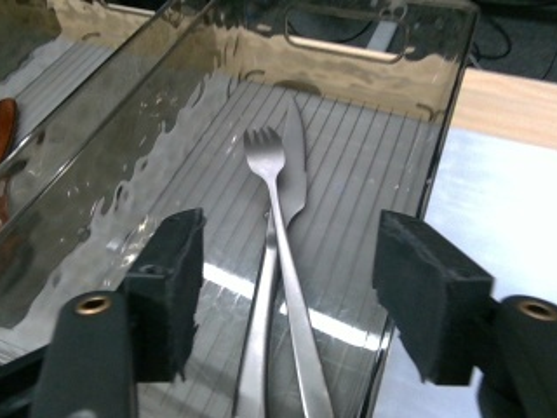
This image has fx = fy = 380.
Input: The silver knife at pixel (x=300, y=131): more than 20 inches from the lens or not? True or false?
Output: False
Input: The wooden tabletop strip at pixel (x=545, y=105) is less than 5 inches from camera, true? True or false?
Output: False
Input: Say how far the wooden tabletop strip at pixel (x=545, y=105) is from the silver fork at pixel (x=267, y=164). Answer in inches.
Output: 8.6 inches
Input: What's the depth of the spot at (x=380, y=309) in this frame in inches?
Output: 8.0 inches
